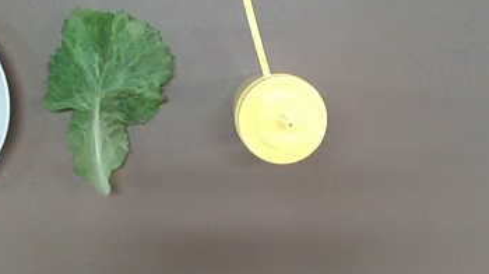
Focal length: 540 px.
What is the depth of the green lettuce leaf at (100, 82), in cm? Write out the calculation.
Real size ≈ 13.8 cm
Edges: (67, 141), (138, 19)
Size in the image = √((138 - 67)² + (141 - 19)²) = 141 px
Depth = focal length × real size / size in the image = 540 × 13.8 / 141 = 52.9 cm
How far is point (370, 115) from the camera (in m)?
0.532
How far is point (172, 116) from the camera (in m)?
0.537
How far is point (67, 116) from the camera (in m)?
0.538
